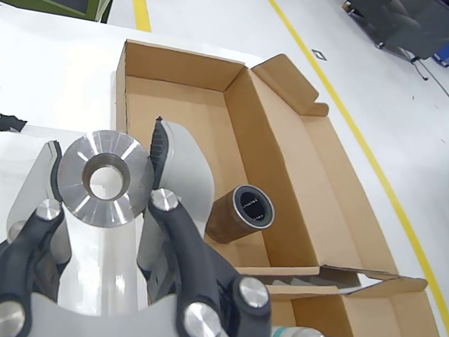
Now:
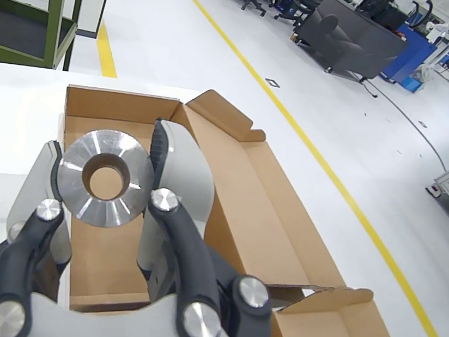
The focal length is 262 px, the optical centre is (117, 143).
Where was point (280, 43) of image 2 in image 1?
[331, 12]
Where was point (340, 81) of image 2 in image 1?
[391, 59]
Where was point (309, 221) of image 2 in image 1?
[368, 206]
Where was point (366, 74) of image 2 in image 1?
[419, 54]
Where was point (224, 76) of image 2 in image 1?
[267, 43]
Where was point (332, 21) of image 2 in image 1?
out of view
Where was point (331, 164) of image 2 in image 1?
[372, 147]
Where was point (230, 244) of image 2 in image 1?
[299, 223]
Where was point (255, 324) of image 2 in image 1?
on the gripper
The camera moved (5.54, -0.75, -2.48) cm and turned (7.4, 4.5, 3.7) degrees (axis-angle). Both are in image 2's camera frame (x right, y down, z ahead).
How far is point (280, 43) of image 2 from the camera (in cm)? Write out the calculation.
In image 1: (331, 12)
Lens distortion: too large to triangulate
Depth by eye ≈ 307.4 cm
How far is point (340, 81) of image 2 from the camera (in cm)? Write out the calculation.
In image 1: (391, 59)
Lens distortion: too large to triangulate
Depth by eye ≈ 285.3 cm
